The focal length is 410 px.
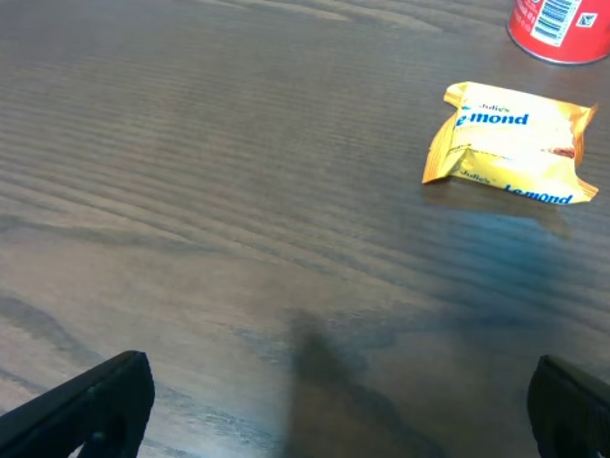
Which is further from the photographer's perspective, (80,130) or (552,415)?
(80,130)

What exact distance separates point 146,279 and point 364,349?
0.11 m

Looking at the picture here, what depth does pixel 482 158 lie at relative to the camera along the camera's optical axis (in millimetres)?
188

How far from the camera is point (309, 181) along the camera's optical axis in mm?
220

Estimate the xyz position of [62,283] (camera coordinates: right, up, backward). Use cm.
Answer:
(-11.8, -2.7, -21.1)

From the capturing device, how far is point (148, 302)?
0.20 meters

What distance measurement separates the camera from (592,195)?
7.03 inches

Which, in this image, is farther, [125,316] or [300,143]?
[300,143]

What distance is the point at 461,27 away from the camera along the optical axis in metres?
0.26

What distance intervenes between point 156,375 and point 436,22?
0.26 metres

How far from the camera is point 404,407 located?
162mm

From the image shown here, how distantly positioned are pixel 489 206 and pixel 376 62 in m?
0.12

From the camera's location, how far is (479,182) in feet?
0.67

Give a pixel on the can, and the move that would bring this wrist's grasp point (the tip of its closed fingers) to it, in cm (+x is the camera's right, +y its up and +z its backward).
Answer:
(563, 29), offset (13.6, 14.4, -12.1)

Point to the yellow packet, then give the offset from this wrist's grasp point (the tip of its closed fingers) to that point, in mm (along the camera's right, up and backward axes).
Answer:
(511,144), offset (89, 73, -88)

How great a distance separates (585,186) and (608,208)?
0.02 m

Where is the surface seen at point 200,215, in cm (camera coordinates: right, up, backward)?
(-5.4, 0.7, -21.9)

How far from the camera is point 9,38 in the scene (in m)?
0.31

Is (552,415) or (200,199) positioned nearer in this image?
(552,415)
